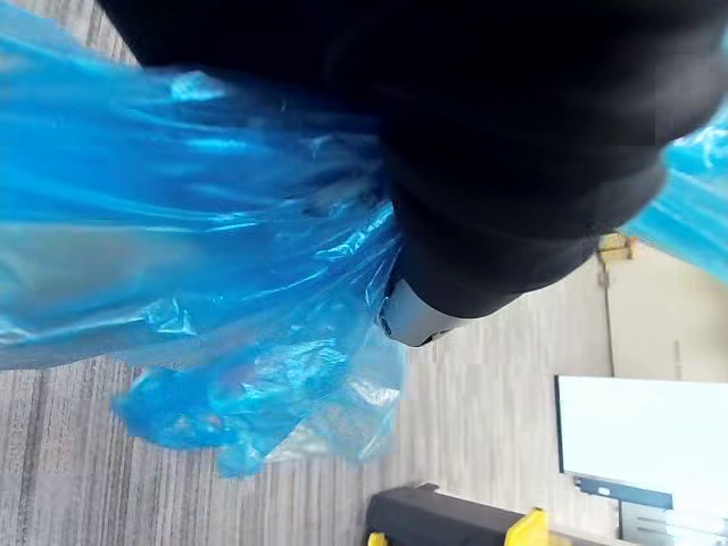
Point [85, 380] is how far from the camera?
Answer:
515 mm.
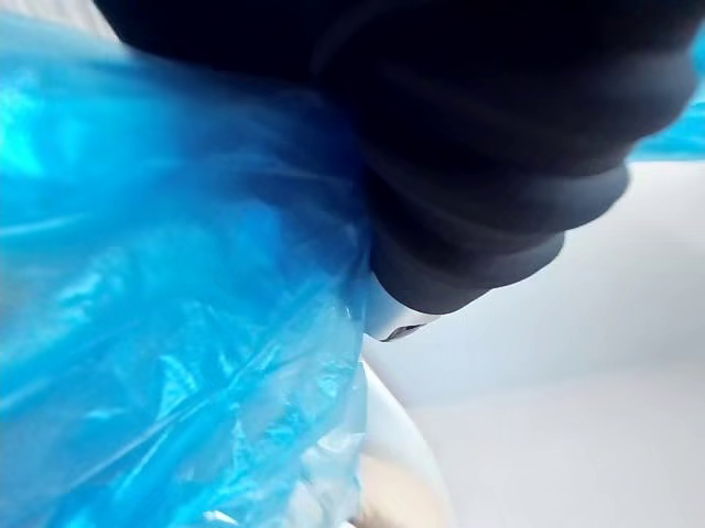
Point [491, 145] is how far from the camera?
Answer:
57 mm.
